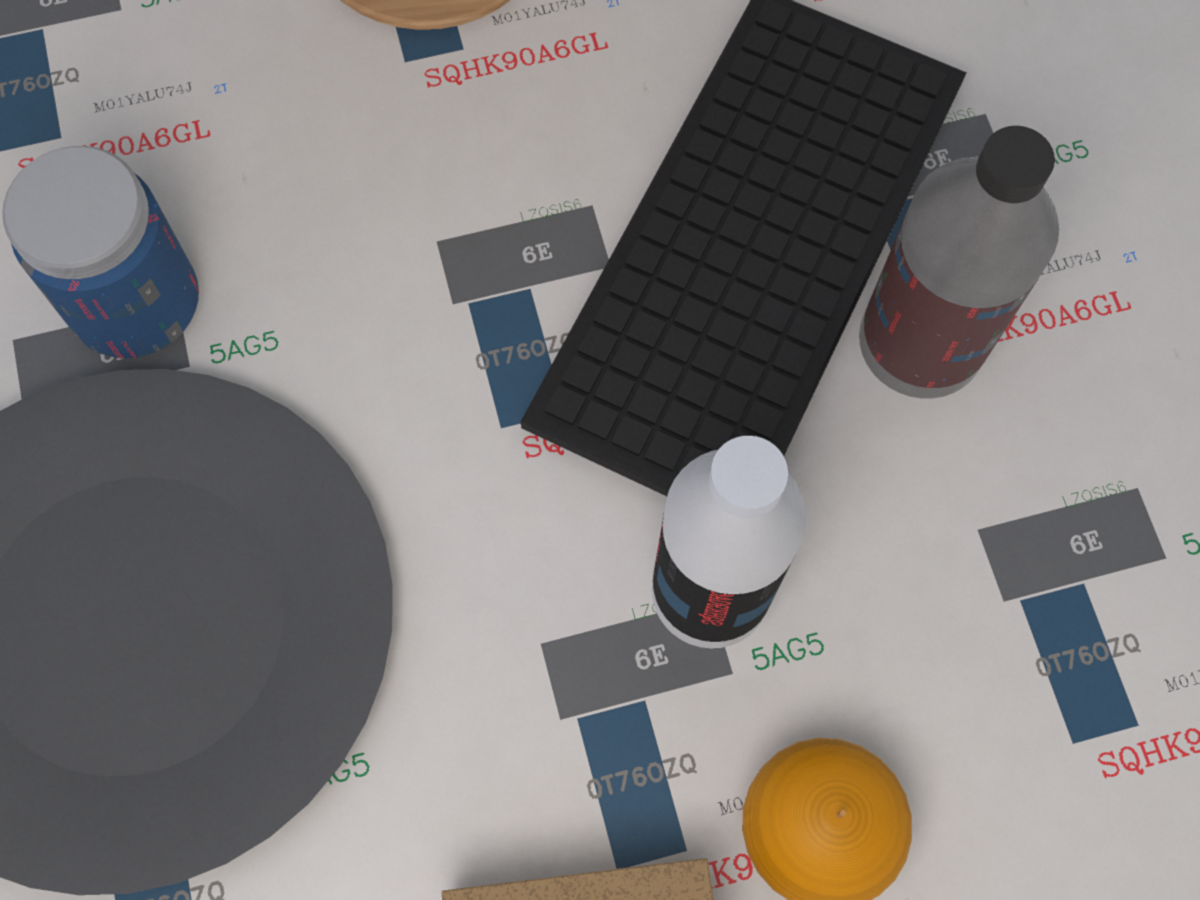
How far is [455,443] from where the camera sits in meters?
0.787

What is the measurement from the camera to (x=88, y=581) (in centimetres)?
75.6

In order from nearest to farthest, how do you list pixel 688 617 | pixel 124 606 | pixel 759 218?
1. pixel 688 617
2. pixel 124 606
3. pixel 759 218

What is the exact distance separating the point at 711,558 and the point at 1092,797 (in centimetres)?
25.3

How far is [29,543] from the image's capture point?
2.501 feet

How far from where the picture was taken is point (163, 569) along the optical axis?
2.488 ft

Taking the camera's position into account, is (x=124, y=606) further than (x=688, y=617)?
Yes

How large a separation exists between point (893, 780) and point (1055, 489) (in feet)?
0.645

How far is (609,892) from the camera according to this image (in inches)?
26.03

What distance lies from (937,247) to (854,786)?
24.2 cm

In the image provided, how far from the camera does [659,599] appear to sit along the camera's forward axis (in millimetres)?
732

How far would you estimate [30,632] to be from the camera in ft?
2.450

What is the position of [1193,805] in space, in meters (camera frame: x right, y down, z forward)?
(0.288, 0.172, 0.729)

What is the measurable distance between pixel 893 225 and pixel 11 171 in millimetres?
490

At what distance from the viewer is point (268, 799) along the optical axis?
2.336 ft

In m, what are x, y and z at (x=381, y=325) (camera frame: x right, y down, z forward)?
(-0.118, -0.067, 0.809)

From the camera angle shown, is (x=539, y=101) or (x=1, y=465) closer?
(x=1, y=465)
